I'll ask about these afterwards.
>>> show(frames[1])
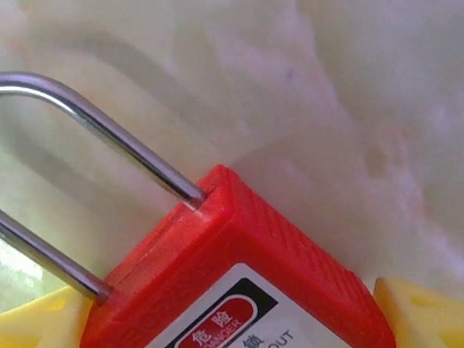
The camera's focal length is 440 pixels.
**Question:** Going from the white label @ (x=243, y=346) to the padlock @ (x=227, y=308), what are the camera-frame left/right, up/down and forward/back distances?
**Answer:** left by 0.003 meters, up by 0.008 meters and back by 0.003 meters

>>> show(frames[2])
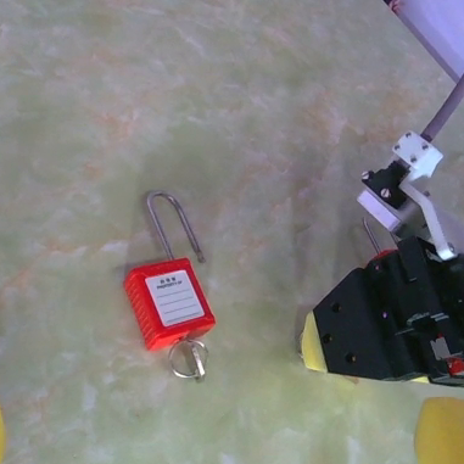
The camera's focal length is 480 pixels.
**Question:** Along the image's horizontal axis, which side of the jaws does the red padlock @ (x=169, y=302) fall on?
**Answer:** left

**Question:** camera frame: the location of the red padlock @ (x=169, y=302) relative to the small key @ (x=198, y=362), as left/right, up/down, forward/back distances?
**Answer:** left by 0.017 meters, up by 0.031 meters and forward by 0.009 meters

